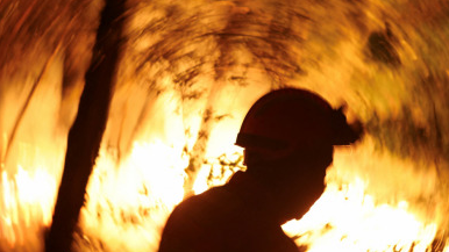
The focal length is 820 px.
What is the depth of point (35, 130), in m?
1.781
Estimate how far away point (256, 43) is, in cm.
244.6
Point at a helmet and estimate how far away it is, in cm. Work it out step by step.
Position in the image: (293, 124)
Opposite edges: (239, 130), (357, 123)
Size in the image = sqrt((357 - 239)^2 + (130 - 123)^2) = 118 px
Actual size: about 29.0 cm
Distance = focal length * actual size / size in the image = 820 * 29.0 / 118 = 201.5 cm
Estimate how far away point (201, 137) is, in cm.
252.3
